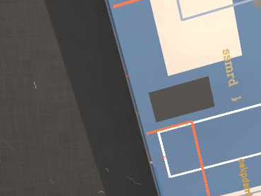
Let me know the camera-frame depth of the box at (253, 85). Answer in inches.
It's roughly 8.0 in from the lens.

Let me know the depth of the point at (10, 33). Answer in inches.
It's roughly 8.2 in from the lens.

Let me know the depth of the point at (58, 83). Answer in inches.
It's roughly 8.6 in from the lens.

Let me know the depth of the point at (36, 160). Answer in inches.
It's roughly 9.1 in from the lens.

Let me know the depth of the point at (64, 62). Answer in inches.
It's roughly 8.5 in from the lens.

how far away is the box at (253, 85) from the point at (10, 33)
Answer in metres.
Somewhere around 0.117 m.

